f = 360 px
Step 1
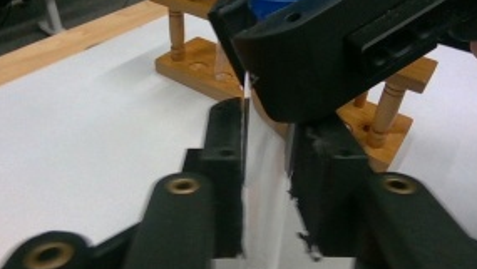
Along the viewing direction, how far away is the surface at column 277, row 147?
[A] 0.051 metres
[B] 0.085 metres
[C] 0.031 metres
B

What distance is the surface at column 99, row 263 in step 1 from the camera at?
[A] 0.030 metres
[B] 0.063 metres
B

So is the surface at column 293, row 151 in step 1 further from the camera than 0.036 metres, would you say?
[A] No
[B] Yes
B

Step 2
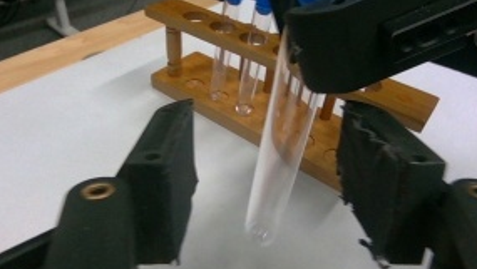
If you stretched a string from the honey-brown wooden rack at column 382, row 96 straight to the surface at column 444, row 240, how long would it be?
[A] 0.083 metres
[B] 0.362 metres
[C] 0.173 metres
C

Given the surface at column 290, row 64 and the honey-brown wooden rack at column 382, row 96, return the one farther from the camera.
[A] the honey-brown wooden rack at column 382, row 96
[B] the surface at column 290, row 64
A

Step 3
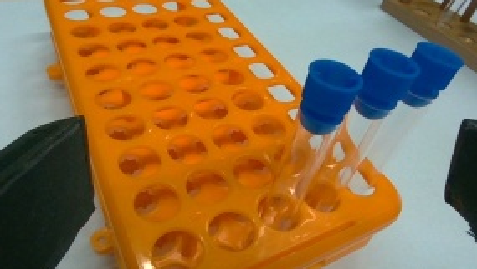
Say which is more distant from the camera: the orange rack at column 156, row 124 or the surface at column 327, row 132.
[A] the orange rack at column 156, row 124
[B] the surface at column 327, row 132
A

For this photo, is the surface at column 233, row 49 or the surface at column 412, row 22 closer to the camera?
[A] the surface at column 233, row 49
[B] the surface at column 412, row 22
A

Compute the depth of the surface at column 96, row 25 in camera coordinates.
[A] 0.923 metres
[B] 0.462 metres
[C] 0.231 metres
C

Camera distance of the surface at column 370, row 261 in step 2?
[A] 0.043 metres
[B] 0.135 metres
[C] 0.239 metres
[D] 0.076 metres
C

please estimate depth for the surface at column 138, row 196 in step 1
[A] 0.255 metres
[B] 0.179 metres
A

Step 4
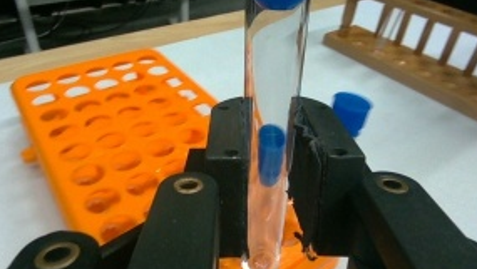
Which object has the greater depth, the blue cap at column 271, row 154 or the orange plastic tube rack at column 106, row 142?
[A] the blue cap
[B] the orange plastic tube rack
B

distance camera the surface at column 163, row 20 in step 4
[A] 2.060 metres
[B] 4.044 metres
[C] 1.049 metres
A

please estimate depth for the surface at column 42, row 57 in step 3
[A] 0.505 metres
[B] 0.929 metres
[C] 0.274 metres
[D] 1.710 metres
C

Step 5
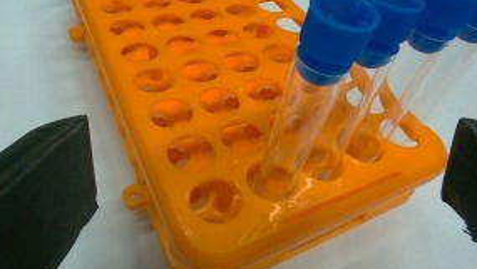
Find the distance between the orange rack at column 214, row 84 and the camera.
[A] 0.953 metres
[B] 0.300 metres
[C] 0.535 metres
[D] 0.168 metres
D

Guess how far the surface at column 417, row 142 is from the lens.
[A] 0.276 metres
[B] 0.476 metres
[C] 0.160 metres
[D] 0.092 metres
C

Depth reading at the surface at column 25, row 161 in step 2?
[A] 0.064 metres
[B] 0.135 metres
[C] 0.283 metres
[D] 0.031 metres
C

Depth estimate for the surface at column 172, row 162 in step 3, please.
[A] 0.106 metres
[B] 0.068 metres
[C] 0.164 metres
C

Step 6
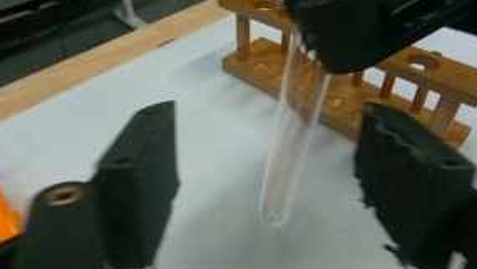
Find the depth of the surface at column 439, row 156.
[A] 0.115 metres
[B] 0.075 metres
B

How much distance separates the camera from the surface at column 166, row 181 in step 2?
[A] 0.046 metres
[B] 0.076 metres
B

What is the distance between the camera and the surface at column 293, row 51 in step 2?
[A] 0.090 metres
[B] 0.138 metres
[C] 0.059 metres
A

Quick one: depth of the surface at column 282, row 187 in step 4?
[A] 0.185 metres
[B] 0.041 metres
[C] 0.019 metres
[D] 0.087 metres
D

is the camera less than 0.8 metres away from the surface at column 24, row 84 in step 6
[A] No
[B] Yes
B

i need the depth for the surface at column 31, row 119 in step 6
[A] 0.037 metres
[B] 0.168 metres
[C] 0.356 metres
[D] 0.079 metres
C

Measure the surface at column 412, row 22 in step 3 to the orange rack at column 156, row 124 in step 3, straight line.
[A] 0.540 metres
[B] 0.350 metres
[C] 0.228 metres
B

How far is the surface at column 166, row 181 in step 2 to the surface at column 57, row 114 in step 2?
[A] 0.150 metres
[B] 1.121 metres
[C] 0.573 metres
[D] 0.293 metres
D

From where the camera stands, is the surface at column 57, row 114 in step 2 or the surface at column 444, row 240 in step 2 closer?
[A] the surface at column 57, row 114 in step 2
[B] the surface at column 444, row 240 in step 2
B

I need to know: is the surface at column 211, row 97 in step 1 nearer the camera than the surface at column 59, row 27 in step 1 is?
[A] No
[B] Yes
B

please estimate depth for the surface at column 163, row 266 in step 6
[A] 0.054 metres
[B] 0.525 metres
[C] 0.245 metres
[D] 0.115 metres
C

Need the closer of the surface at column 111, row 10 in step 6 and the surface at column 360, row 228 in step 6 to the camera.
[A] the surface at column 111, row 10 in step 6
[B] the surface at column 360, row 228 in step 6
B

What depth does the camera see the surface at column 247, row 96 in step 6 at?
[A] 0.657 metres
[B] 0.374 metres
B

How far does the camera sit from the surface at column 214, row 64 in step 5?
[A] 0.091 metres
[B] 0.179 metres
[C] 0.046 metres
B

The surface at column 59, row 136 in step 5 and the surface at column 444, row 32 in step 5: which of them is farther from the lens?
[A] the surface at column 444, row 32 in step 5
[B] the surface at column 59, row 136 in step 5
A

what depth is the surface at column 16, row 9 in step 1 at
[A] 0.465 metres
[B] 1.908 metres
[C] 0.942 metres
B

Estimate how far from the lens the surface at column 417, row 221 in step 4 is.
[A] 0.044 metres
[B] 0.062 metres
B

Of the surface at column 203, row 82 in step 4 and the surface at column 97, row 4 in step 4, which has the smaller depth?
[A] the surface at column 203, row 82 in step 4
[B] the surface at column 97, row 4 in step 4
A

